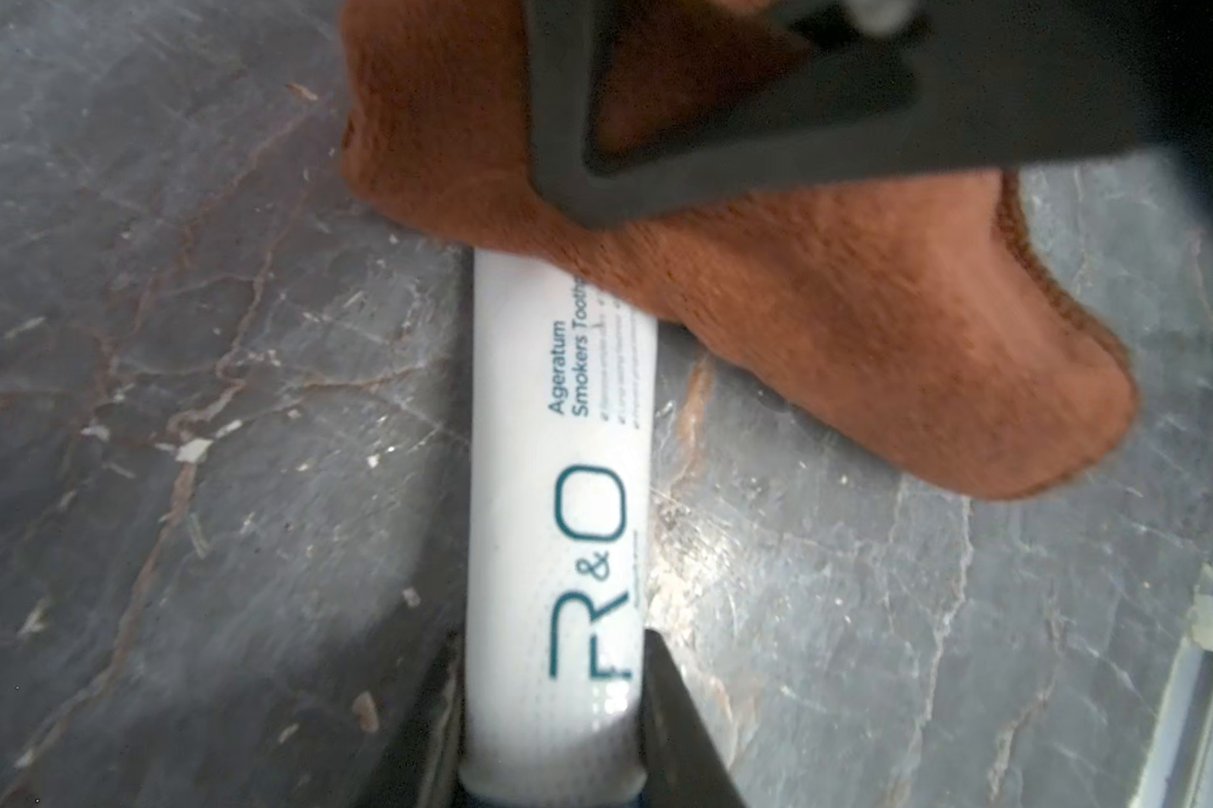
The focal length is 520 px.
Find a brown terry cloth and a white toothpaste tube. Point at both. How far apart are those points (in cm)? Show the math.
Brown terry cloth: at (879, 295), depth ≈ 9.0 cm
White toothpaste tube: at (566, 343), depth ≈ 9.2 cm
Gap across the image ≈ 5.5 cm
Depth gap = 9.2 - 9.0 = 0.2 cm
Total distance = √(gap across the image² + depth gap²) = √(5.5² + 0.2²) = 5.5 cm
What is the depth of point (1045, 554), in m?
0.144
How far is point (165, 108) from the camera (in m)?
0.108
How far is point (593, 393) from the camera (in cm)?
8.9
